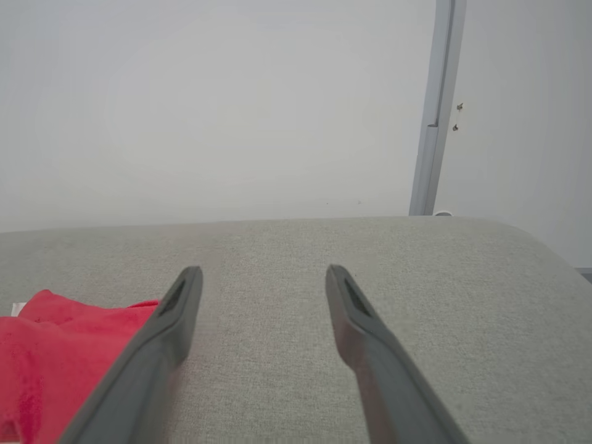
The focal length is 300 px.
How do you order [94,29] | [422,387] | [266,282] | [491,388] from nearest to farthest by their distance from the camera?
[422,387]
[491,388]
[266,282]
[94,29]

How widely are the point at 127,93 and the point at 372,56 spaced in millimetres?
456

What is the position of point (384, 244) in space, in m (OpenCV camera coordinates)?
(0.111, 0.029, 0.407)

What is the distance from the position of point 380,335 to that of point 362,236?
1.149ft

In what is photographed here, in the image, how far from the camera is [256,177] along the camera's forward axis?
2.093 feet

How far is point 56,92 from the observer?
1.770 ft

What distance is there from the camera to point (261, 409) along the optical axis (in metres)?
0.220

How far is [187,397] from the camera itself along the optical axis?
8.88 inches

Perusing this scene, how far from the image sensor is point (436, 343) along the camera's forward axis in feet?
0.887

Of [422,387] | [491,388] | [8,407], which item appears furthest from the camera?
[491,388]

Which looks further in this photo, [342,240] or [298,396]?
[342,240]

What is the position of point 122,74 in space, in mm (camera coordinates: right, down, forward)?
(-325, -279, 531)

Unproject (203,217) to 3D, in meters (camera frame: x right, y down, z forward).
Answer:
(-0.212, -0.010, 0.679)

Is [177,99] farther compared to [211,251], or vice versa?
[177,99]

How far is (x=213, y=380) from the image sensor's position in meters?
0.237

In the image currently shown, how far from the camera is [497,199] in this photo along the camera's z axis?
73.3cm

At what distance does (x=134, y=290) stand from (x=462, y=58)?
2.246 feet

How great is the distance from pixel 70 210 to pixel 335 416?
0.741 metres

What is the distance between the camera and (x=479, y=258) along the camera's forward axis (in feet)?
1.257

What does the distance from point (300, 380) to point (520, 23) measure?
71.2 centimetres

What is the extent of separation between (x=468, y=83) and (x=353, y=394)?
0.627 meters

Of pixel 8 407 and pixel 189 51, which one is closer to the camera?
pixel 8 407

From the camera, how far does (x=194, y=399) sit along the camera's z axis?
0.736 ft
